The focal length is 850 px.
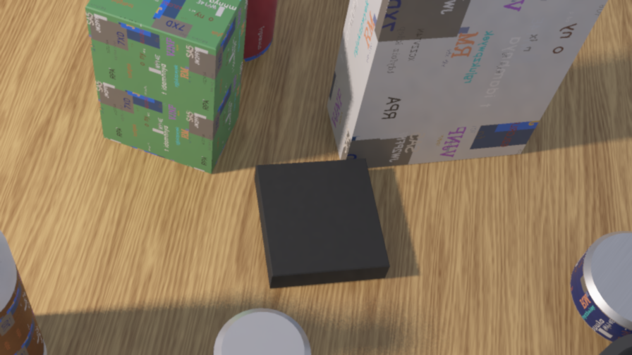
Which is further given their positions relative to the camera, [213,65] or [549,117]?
[549,117]

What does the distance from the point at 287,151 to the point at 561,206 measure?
0.23m

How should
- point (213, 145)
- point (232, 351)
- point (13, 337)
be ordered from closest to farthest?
1. point (232, 351)
2. point (13, 337)
3. point (213, 145)

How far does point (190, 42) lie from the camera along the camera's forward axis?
1.825 feet

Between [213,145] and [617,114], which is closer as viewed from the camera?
[213,145]

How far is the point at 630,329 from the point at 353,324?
0.20 metres

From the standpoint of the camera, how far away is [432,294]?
2.111 ft

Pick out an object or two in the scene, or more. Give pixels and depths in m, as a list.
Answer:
- box (319, 223): 0.640 m

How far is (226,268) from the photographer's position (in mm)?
634

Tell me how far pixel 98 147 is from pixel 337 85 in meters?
0.20

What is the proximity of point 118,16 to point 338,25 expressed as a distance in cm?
27.2

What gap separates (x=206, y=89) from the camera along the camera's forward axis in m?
0.59

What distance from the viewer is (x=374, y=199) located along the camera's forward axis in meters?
0.66

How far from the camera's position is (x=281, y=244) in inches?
24.66

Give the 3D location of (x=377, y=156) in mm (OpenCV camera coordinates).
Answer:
(49, -17, 686)

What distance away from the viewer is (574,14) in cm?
58.0

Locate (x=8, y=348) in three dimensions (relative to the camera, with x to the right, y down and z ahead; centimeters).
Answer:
(-18.0, 10.0, 50.1)

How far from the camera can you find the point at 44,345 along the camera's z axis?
0.58 meters
